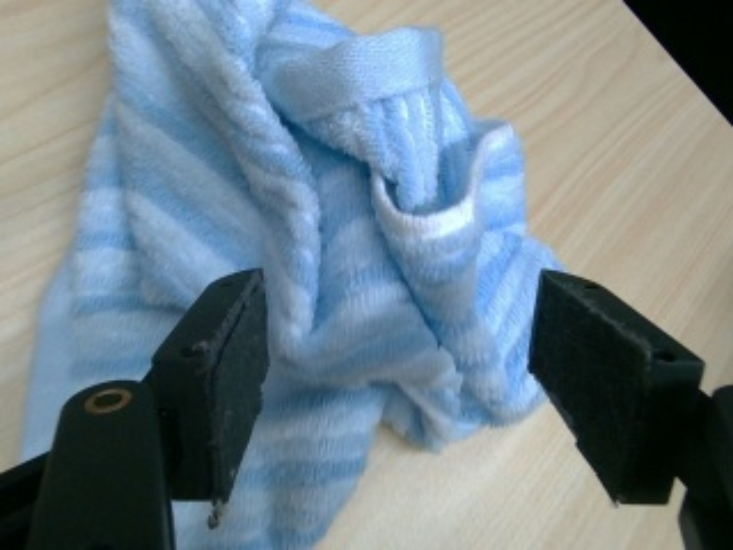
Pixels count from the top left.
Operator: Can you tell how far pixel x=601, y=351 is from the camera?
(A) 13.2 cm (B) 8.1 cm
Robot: B
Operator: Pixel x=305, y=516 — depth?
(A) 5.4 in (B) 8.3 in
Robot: A
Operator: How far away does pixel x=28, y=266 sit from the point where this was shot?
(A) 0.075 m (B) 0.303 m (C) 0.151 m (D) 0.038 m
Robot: C
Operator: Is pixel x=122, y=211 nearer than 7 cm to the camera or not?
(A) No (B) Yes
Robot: A
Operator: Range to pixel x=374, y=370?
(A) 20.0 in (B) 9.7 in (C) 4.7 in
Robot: C
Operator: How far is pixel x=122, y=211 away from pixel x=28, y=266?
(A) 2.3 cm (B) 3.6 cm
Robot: B
